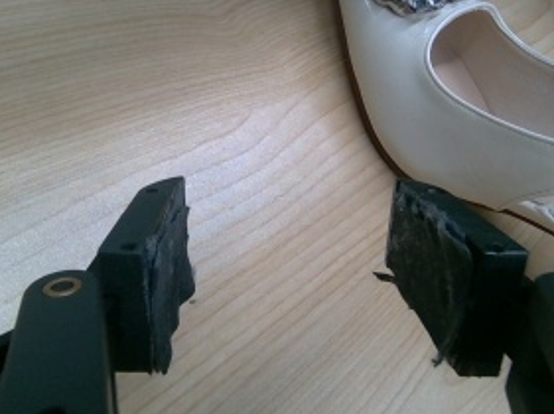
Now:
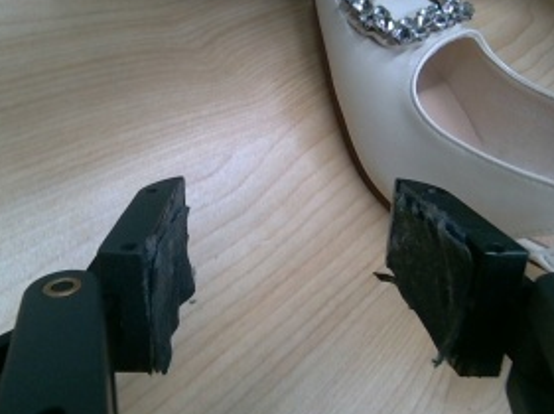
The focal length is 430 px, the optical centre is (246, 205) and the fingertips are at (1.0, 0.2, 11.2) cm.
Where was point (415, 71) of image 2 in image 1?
[429, 39]
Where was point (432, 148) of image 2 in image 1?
[446, 114]
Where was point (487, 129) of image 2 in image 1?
[500, 104]
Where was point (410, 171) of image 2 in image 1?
[424, 140]
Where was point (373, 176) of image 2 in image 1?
[386, 144]
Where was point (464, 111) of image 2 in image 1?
[477, 87]
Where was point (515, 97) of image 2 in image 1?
[528, 71]
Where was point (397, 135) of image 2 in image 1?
[411, 101]
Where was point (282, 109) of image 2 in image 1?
[299, 76]
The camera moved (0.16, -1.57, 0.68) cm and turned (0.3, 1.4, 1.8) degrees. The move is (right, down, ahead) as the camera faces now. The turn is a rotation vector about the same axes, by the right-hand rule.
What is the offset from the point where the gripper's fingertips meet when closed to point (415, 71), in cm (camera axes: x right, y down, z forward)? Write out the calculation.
Match in image 1: (429, 39)
Lens distortion: small
Without the rotation = (429, 39) rotated by (-0.3, -1.4, -1.8) degrees = (411, 38)
Shift in y = 38 - 71 = -33 px
Pixels from centre = 38 - 205 = -167 px
Depth = (focal length * move down - pixels from centre * move ahead) / shift = (430 * (-1.57) - (-167) * 0.68) / (-33) = (-675.1 - (-113.56)) / (-33) = -561.54 / (-33) = 17.0 cm
Right of the camera = (x - centre x) * depth / focal length = (415 - 246) * 17.0 / 430 = 6.7 cm
Down from the camera = (y - centre y) * depth / focal length = (71 - 205) * 17.0 / 430 = -5.3 cm
Offset = (right, down, depth) - fingertips = (6.7, -5.3, 17.0) - (1.0, 0.2, 11.2) = (5.7, -5.5, 5.8) cm
Between the fingers? no
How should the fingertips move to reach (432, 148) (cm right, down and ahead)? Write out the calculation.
Match in image 1: (446, 114)
Lens distortion: small
Without the rotation = (446, 114) rotated by (-0.3, -1.4, -1.8) degrees = (430, 111)
Shift in y = 111 - 148 = -37 px
Pixels from centre = 111 - 205 = -94 px
Depth = (focal length * move down - pixels from centre * move ahead) / shift = (430 * (-1.57) - (-94) * 0.68) / (-37) = (-675.1 - (-63.92)) / (-37) = -611.18 / (-37) = 16.5 cm
Right of the camera = (x - centre x) * depth / focal length = (432 - 246) * 16.5 / 430 = 7.1 cm
Down from the camera = (y - centre y) * depth / focal length = (148 - 205) * 16.5 / 430 = -2.2 cm
Offset = (right, down, depth) - fingertips = (7.1, -2.2, 16.5) - (1.0, 0.2, 11.2) = (6.1, -2.4, 5.3) cm
Between the fingers? no
